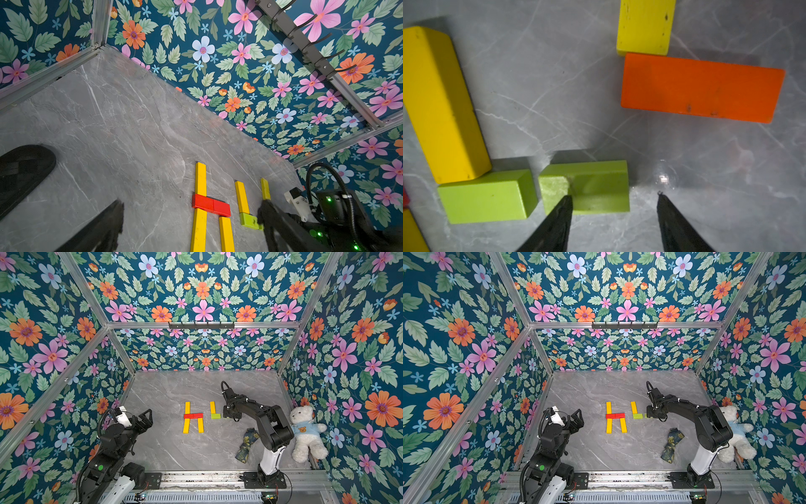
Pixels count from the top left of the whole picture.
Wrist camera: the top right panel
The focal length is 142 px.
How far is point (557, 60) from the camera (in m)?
0.094
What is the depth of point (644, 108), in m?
0.084
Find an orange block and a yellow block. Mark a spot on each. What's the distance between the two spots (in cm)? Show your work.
Orange block: pixel (701, 87), depth ≈ 8.1 cm
Yellow block: pixel (644, 26), depth ≈ 7.9 cm
Difference in the image plane ≈ 4.5 cm
Depth difference = 8.1 − 7.9 = 0.2 cm
Distance = √(difference in the image plane² + depth difference²) = √(4.5² + 0.2²) = 4.5 cm
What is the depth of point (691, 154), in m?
0.103
